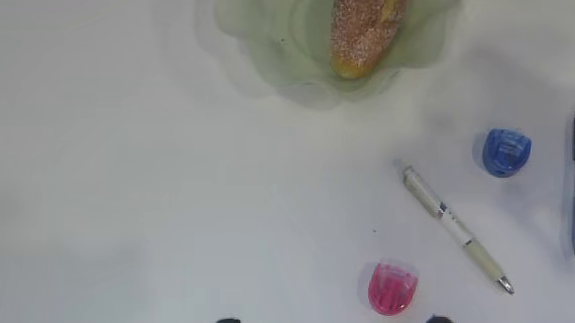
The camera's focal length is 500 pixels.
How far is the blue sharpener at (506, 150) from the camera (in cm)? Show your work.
Physical span ≈ 4.2 cm
Edges: (500, 177), (512, 130)
Apparent span = √((512 − 500)² + (177 − 130)²) = 49 px
Distance from the camera = focal length × physical span ÷ apparent span = 500 × 4.2 ÷ 49 = 42.9 cm
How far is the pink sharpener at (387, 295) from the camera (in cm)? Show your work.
Physical span ≈ 4.3 cm
Edges: (381, 312), (400, 267)
Apparent span = √((400 − 381)² + (312 − 267)²) = 49 px
Distance from the camera = focal length × physical span ÷ apparent span = 500 × 4.3 ÷ 49 = 43.9 cm
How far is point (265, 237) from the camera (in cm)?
43.9
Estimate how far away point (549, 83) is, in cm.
46.8
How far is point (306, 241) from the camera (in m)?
0.437
